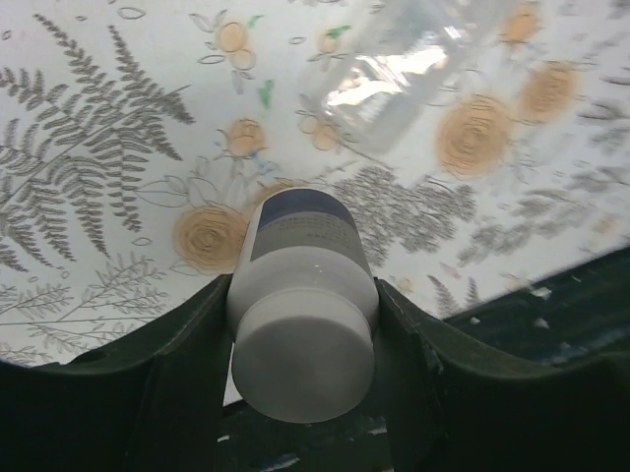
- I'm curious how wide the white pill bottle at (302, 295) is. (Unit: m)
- Approximately 0.046 meters.
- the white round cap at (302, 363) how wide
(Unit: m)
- Approximately 0.038 meters.
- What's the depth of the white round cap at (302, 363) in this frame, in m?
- Approximately 0.103 meters.
